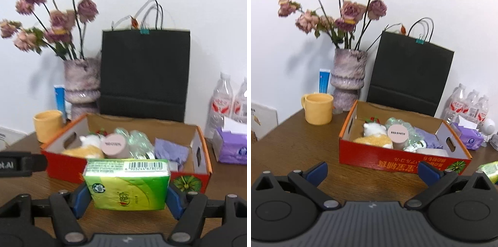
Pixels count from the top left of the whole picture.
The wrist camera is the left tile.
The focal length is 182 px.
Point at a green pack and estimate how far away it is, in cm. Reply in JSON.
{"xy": [128, 184], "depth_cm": 12.2}
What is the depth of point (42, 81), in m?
0.750
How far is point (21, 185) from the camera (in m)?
0.335
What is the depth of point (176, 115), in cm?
47.2
